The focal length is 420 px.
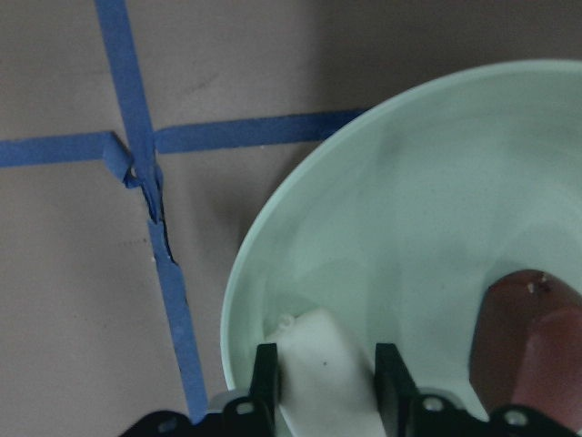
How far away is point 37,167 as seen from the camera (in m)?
0.15

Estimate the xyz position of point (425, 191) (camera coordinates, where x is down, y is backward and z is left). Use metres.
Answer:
(-0.010, -0.153, -0.048)

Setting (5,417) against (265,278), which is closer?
(265,278)

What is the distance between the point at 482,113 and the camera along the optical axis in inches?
5.36

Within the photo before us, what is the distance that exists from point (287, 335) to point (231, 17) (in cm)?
11.0

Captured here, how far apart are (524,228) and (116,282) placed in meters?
0.16

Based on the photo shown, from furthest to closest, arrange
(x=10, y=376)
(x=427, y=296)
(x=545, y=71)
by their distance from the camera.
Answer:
(x=10, y=376) > (x=427, y=296) > (x=545, y=71)

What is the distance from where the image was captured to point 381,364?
144 millimetres

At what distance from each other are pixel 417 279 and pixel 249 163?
8.0cm

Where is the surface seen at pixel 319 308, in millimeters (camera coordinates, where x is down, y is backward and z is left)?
(35, -169, -10)

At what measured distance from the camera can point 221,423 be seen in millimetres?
108

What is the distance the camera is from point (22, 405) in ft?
0.64

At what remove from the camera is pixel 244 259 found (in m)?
0.14

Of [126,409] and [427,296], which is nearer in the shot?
[427,296]

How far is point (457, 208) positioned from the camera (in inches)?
6.17

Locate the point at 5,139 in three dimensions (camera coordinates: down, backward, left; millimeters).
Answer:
(-29, -151, 104)

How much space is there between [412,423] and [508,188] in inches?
3.64

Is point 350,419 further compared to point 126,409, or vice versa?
point 126,409

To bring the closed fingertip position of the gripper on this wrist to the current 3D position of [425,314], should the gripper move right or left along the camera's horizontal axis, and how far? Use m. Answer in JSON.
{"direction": "right", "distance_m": 0.041}

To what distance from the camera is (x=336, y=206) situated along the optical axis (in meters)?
0.15

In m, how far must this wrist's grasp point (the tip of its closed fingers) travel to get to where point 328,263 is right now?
0.04

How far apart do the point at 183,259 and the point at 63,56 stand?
8.3cm

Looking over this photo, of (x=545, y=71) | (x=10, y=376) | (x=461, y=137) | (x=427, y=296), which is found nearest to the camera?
(x=545, y=71)

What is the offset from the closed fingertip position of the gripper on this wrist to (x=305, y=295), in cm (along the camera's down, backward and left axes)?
(-2.8, -0.6, 0.8)

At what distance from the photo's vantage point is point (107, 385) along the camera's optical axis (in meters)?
0.19

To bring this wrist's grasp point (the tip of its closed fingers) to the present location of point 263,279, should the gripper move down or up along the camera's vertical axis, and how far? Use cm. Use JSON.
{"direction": "up", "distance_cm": 3.6}

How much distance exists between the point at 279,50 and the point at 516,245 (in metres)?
0.11
